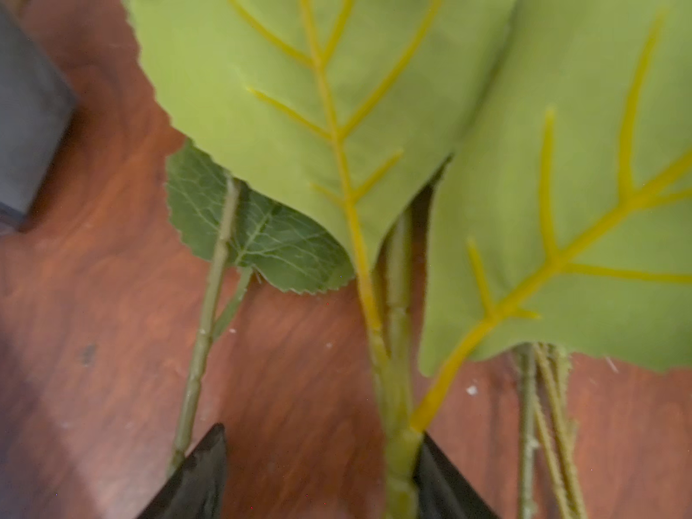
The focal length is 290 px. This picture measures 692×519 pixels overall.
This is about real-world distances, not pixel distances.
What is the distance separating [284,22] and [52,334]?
4.47 inches

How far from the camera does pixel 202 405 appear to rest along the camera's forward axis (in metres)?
0.093

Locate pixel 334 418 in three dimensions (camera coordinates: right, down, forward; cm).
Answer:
(-0.5, 5.4, 10.3)

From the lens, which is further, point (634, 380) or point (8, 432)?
point (634, 380)

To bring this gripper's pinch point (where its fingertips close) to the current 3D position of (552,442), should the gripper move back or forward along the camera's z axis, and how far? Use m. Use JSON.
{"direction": "forward", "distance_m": 0.022}

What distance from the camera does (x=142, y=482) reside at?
0.276 feet

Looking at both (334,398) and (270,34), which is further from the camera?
(334,398)

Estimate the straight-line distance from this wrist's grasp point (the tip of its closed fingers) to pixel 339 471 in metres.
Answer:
0.019

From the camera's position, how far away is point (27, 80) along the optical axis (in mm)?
81

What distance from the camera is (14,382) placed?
0.081 m

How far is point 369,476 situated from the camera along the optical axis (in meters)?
0.101

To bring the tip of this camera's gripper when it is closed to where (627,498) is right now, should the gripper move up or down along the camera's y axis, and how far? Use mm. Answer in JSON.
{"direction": "down", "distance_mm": 33}

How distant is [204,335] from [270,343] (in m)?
0.024

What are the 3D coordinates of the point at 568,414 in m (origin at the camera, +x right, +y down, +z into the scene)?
(0.088, 0.058, 0.124)

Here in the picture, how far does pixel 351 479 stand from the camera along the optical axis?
0.100 meters

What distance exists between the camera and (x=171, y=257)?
0.333 feet

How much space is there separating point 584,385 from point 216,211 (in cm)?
15.8

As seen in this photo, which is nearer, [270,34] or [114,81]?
[270,34]

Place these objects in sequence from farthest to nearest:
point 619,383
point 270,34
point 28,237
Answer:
point 619,383 → point 28,237 → point 270,34

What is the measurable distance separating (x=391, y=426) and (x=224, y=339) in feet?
0.202

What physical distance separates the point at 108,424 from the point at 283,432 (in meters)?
0.057

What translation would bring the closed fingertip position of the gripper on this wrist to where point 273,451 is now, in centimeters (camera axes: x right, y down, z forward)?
(-1.4, 0.7, 0.4)

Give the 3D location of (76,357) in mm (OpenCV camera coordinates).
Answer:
(-90, 31, 87)

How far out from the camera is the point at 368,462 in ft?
0.335

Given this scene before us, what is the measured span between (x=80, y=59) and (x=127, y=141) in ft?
0.129

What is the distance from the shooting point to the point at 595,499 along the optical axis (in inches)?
4.69

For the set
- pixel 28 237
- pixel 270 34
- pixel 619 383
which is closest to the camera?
pixel 270 34
